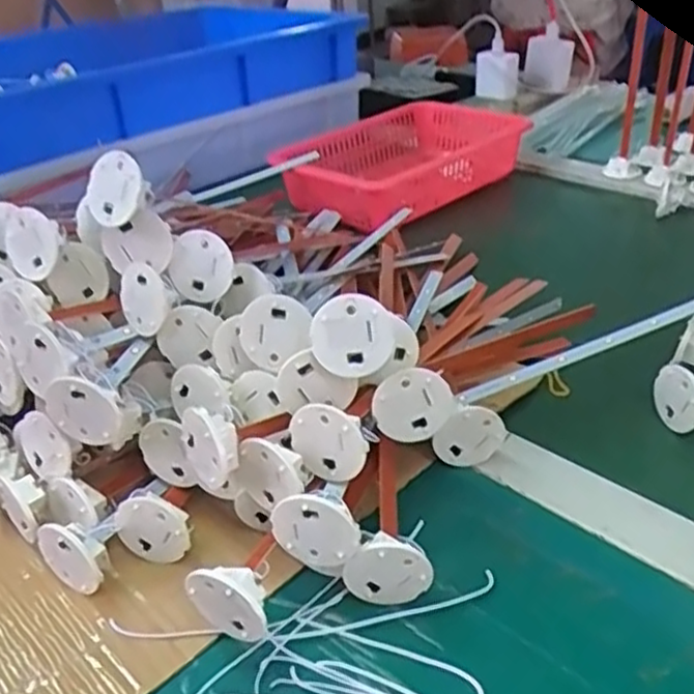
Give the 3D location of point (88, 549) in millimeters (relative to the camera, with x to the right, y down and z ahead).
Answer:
(-120, 94, 339)

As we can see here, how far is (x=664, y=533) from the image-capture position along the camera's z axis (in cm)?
35.2

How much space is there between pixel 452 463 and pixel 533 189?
484mm

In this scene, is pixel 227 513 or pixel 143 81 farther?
pixel 143 81

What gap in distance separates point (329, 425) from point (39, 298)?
0.581 ft

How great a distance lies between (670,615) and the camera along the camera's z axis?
12.56 inches

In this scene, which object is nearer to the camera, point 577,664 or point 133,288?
point 577,664

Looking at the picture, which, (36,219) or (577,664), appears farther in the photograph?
(36,219)

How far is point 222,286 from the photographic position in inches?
15.73

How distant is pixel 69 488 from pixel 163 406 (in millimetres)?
61

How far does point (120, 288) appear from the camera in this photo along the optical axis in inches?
15.48

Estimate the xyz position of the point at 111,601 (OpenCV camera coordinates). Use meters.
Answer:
(-0.112, 0.121, 0.350)

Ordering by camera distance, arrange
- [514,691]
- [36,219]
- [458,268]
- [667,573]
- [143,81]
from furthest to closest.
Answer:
[143,81]
[458,268]
[36,219]
[667,573]
[514,691]

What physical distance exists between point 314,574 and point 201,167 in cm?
52.0

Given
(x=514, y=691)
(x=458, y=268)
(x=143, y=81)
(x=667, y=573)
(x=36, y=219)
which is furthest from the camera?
(x=143, y=81)

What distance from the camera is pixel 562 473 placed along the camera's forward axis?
390 millimetres

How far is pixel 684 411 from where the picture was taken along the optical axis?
1.370 ft

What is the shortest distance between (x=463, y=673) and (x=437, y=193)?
52.0 cm

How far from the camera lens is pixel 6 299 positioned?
0.356 meters

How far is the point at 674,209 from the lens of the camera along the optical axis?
2.172 ft

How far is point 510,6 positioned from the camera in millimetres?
2634

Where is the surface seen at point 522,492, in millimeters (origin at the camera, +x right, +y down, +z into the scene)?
(94, 78, 392)

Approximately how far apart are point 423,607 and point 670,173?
570mm
